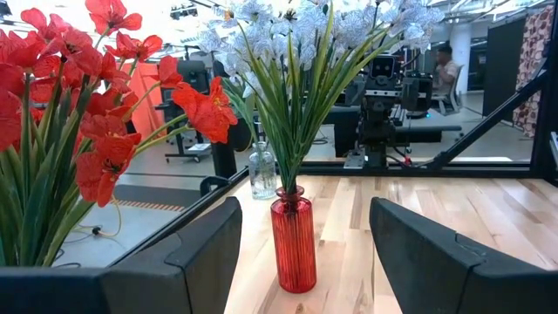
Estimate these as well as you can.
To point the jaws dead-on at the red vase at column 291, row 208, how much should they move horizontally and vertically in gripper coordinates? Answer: Right 0.1 inches, down 4.6 inches.
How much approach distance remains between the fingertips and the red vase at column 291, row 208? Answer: 8.2 inches.
